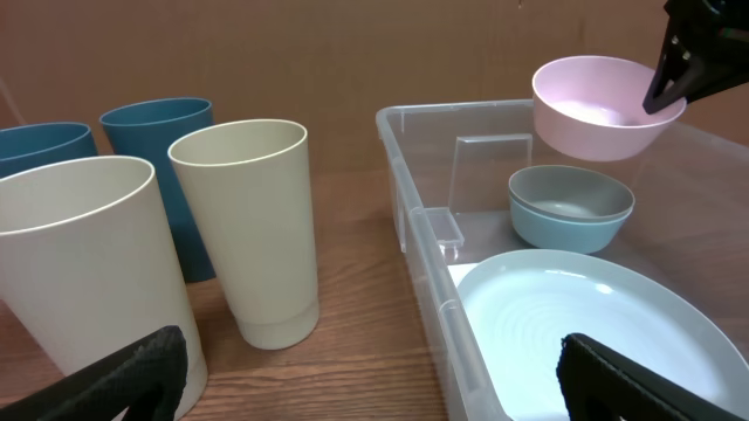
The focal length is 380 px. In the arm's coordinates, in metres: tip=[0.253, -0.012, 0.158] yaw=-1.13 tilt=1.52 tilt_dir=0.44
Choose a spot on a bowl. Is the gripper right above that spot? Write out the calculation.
Bowl: at (593, 123)
Where the gripper would land: below the image
Error right in the image: about 0.179 m
Error up in the image: about 0.242 m
Image right, in the arm's axes = (cos(yaw), sin(yaw)) = (cos(-1.13), sin(-1.13)) = (0.427, -0.904)
Image up, in the arm's axes = (-sin(yaw), cos(yaw)) = (0.904, 0.427)
Move = error right * image right + error up * image up = 0.179 * (0.427, -0.904) + 0.242 * (0.904, 0.427) = (0.295, -0.058) m
Target = tip + move = (0.253, -0.012) + (0.295, -0.058) = (0.548, -0.070) m
Distance to move = sqrt(0.295^2 + (-0.058)^2) = 0.301 m
Lined up (within 0.02 m)? 0.301 >= 0.02, so no
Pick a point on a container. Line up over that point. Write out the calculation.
Container: at (459, 145)
Where the gripper would land: below the image
Error right in the image: about 0.095 m
Error up in the image: about 0.360 m
Image right, in the arm's axes = (cos(yaw), sin(yaw)) = (cos(-1.13), sin(-1.13)) = (0.427, -0.904)
Image up, in the arm's axes = (-sin(yaw), cos(yaw)) = (0.904, 0.427)
Move = error right * image right + error up * image up = 0.095 * (0.427, -0.904) + 0.360 * (0.904, 0.427) = (0.366, 0.068) m
Target = tip + move = (0.253, -0.012) + (0.366, 0.068) = (0.619, 0.056) m
Distance to move = sqrt(0.366^2 + 0.068^2) = 0.372 m
Lined up already (within 0.02 m)? 0.372 >= 0.02, so no
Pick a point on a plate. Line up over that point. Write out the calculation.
Plate: at (540, 294)
Where the gripper would land: below the image
Error right in the image: about 0.137 m
Error up in the image: about 0.183 m
Image right, in the arm's axes = (cos(yaw), sin(yaw)) = (cos(-1.13), sin(-1.13)) = (0.427, -0.904)
Image up, in the arm's axes = (-sin(yaw), cos(yaw)) = (0.904, 0.427)
Move = error right * image right + error up * image up = 0.137 * (0.427, -0.904) + 0.183 * (0.904, 0.427) = (0.224, -0.046) m
Target = tip + move = (0.253, -0.012) + (0.224, -0.046) = (0.477, -0.058) m
Distance to move = sqrt(0.224^2 + (-0.046)^2) = 0.229 m
Lined up already (within 0.02 m)? 0.229 >= 0.02, so no
